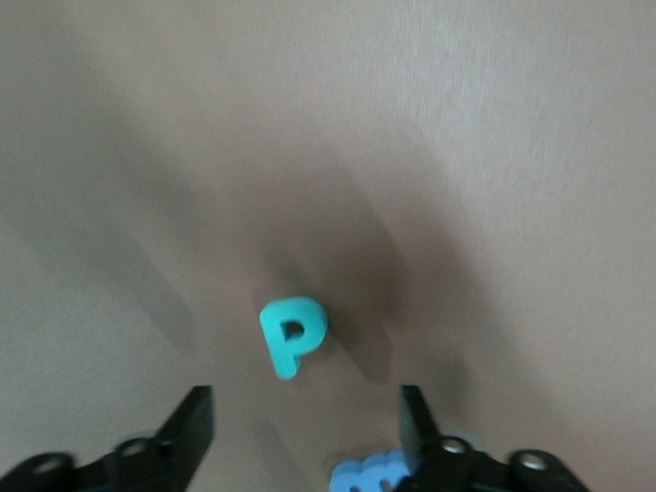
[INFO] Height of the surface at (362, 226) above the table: 0 millimetres.
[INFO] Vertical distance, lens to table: 149 millimetres.
